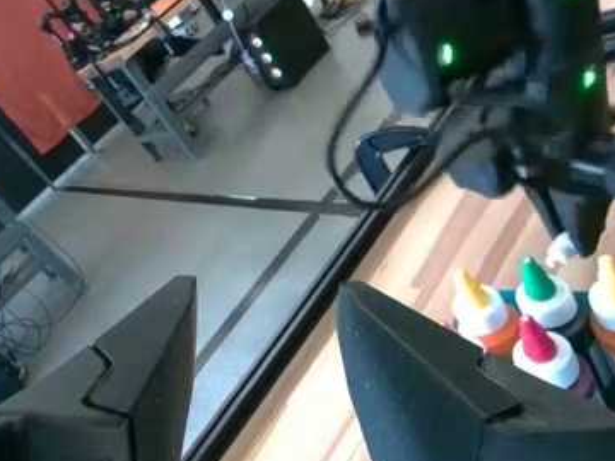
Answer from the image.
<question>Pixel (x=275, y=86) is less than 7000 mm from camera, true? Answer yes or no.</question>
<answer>Yes.</answer>
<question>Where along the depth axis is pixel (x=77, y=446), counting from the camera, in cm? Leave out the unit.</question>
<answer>4.0</answer>
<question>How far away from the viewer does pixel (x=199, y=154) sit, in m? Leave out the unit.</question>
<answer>3.665</answer>
